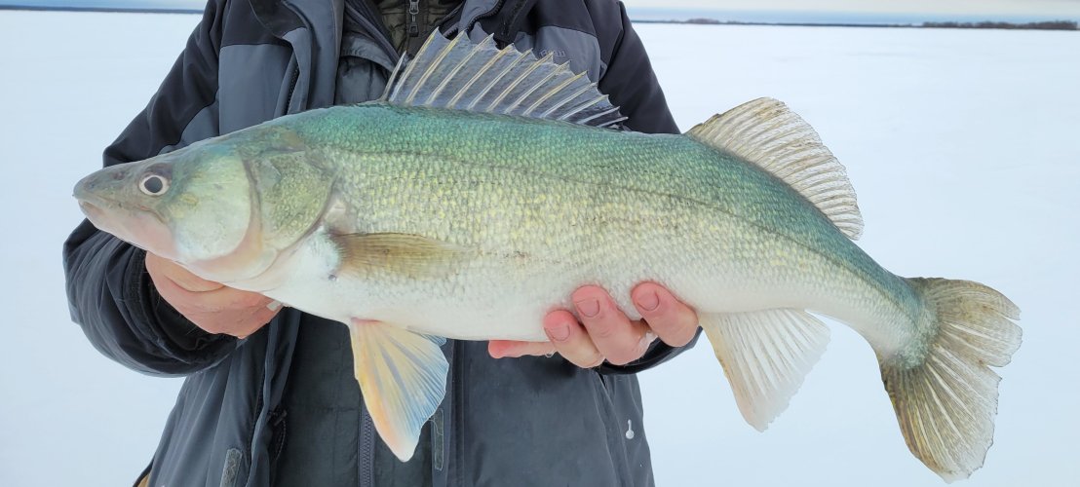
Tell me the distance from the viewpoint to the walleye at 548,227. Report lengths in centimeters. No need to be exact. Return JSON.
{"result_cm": 61}
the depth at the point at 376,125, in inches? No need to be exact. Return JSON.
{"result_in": 24}
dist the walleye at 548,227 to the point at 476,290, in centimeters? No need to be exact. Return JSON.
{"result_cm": 7}
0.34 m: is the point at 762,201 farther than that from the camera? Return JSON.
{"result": true}
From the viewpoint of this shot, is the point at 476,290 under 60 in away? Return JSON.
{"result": true}
